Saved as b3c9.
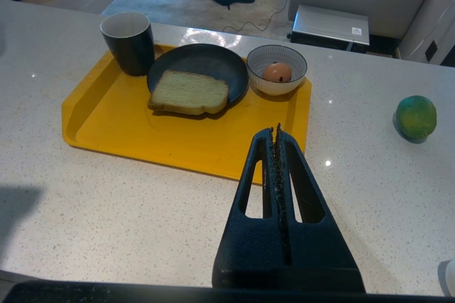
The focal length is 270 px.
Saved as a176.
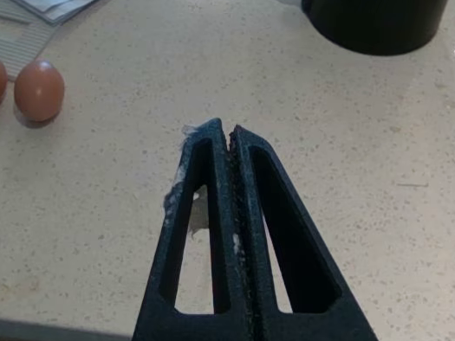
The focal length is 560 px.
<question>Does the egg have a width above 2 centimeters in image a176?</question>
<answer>yep</answer>
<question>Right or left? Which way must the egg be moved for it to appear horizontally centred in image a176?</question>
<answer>right</answer>
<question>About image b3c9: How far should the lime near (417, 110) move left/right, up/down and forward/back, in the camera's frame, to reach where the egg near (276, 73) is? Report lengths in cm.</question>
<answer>left by 23.5 centimeters, then up by 8.1 centimeters, then forward by 6.4 centimeters</answer>
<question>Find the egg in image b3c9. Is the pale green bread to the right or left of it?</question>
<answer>left</answer>
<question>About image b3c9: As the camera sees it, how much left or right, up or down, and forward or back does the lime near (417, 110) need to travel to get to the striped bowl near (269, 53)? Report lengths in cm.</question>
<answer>left by 24.8 centimeters, then up by 12.7 centimeters, then forward by 8.3 centimeters</answer>
